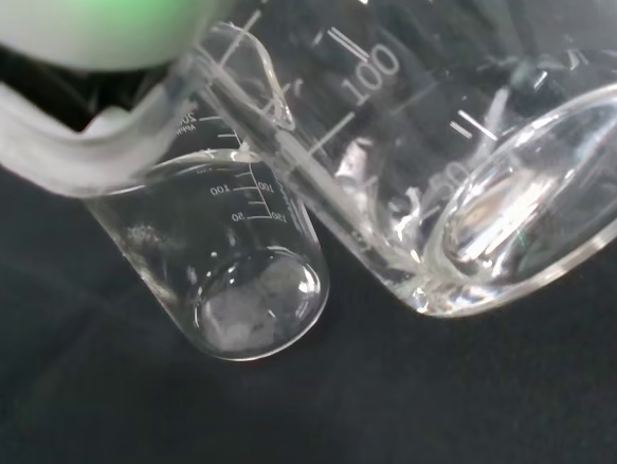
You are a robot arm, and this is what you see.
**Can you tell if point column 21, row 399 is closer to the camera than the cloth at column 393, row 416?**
No.

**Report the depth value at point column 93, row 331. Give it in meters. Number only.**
0.273

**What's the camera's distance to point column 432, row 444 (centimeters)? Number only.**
19.9

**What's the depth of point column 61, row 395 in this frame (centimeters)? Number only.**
25.3

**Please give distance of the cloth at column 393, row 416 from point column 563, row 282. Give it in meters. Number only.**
0.077

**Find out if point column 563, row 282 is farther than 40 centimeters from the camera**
No.

